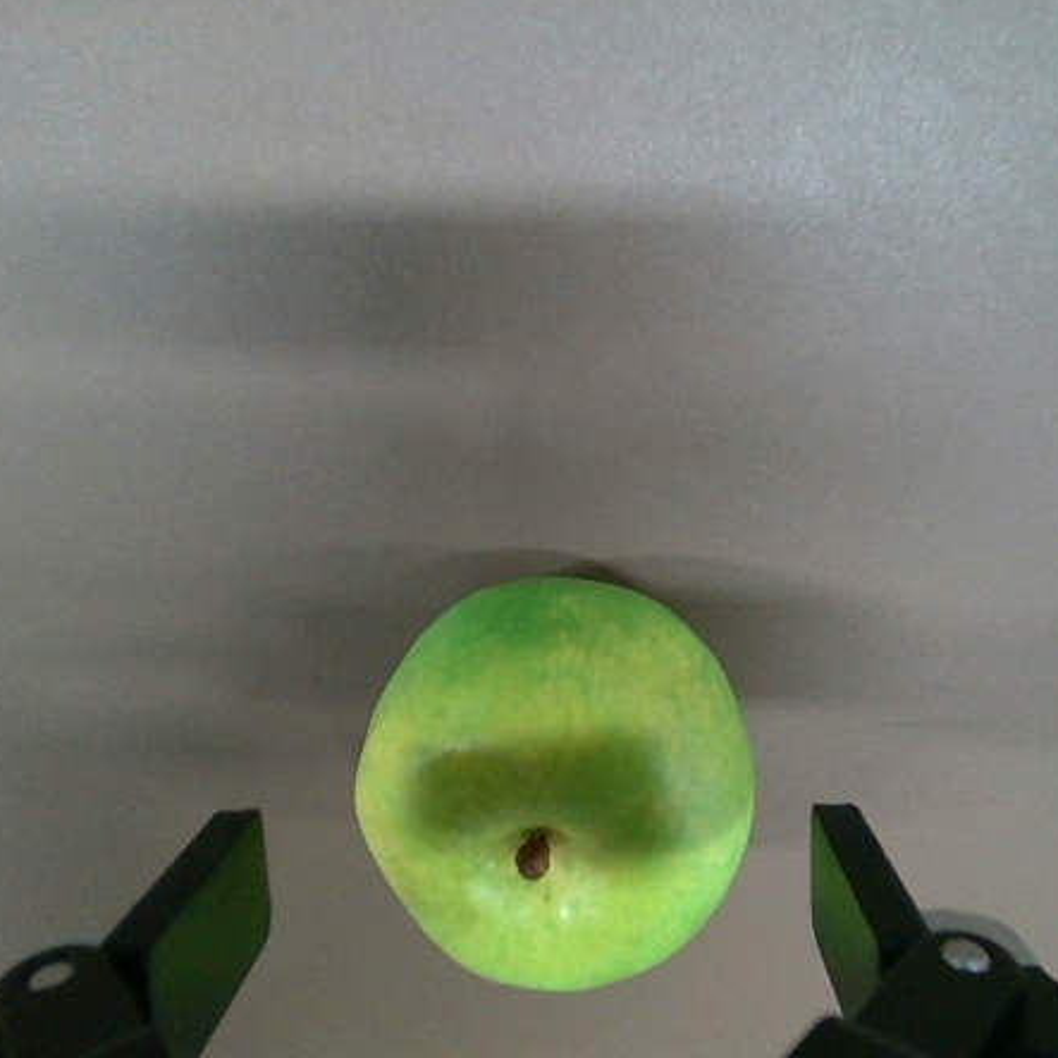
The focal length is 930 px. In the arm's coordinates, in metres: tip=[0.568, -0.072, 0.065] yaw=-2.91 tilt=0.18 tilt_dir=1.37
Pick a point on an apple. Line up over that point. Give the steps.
Apple: at (552, 786)
Where the gripper would land: (541, 814)
Offset right in the picture ≈ 0.002 m
Offset up in the picture ≈ 0.006 m
Picture right, in the arm's axes = (cos(yaw), sin(yaw)) = (cos(-2.91), sin(-2.91)) = (-0.973, -0.230)
Picture up, in the arm's axes = (-sin(yaw), cos(yaw)) = (0.230, -0.973)
Move = offset right × picture right + offset up × picture up = 0.002 × (-0.973, -0.230) + 0.006 × (0.230, -0.973) = (-0.001, -0.006) m
Target = tip + move = (0.568, -0.072) + (-0.001, -0.006) = (0.567, -0.078) m
Distance to move = √((-0.001)² + (-0.006)²) = 0.006 m
Lined up before moving (within 0.02 m)? 0.006 < 0.02, so yes
